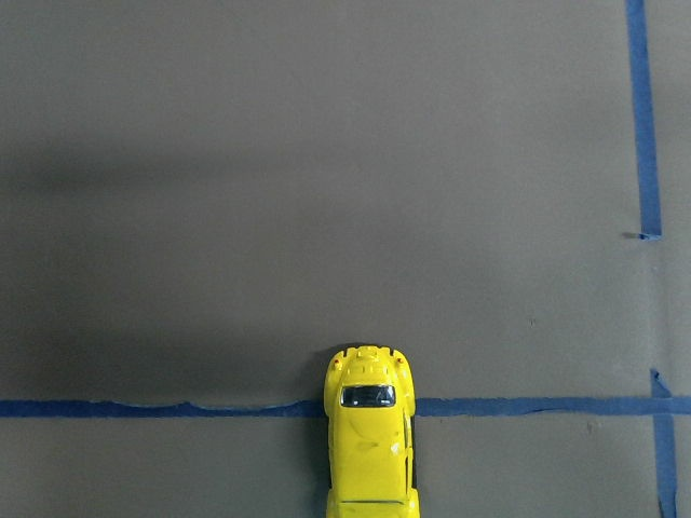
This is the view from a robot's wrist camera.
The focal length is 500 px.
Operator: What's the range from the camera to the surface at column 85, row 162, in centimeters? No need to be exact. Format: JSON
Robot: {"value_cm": 29}
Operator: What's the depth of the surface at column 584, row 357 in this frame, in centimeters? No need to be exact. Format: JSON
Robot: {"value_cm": 26}
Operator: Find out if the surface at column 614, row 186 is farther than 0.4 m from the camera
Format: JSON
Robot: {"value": false}
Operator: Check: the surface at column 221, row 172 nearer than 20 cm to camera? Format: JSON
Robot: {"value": false}
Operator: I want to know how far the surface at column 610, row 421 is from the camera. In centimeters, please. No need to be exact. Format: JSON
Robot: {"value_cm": 26}
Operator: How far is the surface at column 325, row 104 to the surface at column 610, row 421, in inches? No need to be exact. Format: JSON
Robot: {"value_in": 9}
